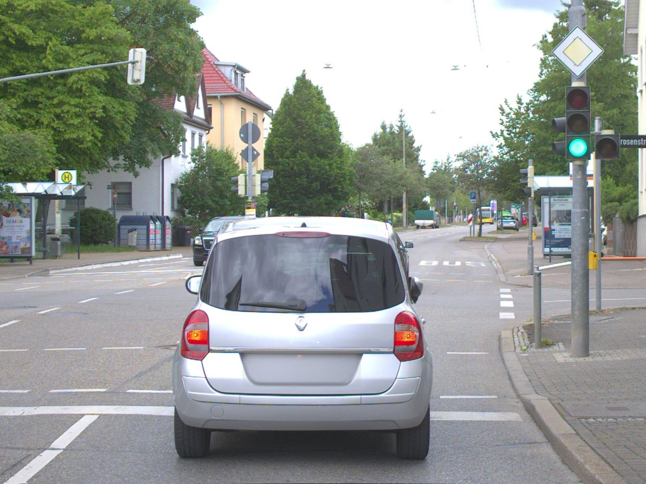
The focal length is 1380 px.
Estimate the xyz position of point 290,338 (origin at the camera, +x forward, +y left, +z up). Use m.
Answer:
(8.19, 0.19, -0.57)

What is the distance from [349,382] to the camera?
819 cm

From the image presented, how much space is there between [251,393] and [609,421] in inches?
127

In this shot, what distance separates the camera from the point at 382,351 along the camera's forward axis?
8.26 meters

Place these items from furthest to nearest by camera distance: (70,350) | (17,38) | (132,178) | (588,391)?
1. (132,178)
2. (17,38)
3. (70,350)
4. (588,391)

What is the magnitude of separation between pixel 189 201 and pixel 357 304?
67.8m

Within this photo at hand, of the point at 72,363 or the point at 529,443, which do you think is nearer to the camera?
the point at 529,443

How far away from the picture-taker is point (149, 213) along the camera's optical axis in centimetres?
7275

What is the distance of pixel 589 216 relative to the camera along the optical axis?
47766mm

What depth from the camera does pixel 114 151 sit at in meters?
60.2

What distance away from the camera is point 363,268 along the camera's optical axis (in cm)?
828

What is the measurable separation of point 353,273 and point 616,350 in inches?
335

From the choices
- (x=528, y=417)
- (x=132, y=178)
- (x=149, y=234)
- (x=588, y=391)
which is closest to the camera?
(x=528, y=417)

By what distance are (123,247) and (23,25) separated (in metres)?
10.5

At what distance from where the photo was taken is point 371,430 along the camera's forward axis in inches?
322

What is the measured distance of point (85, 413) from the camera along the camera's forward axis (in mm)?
11119

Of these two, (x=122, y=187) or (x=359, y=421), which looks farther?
(x=122, y=187)

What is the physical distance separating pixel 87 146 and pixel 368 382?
166 feet

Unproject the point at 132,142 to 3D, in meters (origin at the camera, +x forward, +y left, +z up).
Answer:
(60.34, 8.31, 4.31)

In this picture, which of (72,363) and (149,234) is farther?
(149,234)

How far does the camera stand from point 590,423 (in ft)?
33.4

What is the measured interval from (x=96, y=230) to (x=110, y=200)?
293 inches

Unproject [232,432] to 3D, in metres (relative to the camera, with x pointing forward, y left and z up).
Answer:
(8.22, 0.54, -1.13)
